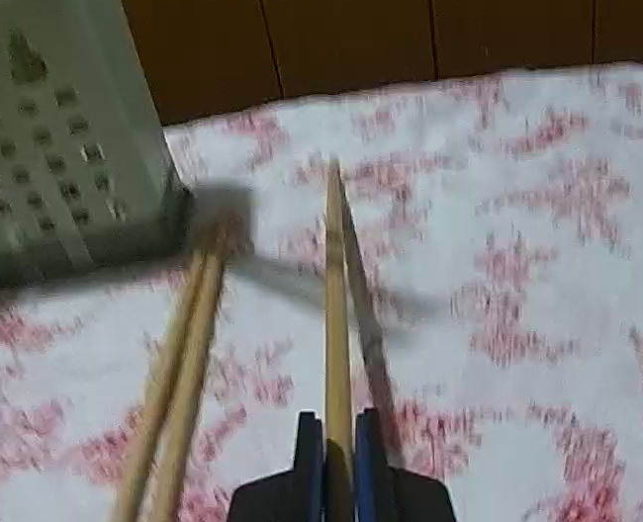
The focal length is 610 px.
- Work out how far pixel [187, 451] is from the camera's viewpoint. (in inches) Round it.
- about 8 inches
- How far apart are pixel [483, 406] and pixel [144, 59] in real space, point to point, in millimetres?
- about 1383 millimetres
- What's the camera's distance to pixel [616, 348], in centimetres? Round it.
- about 20 centimetres
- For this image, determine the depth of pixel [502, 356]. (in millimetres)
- about 204 millimetres
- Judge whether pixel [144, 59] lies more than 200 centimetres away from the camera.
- no
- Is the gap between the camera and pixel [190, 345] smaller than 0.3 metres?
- yes
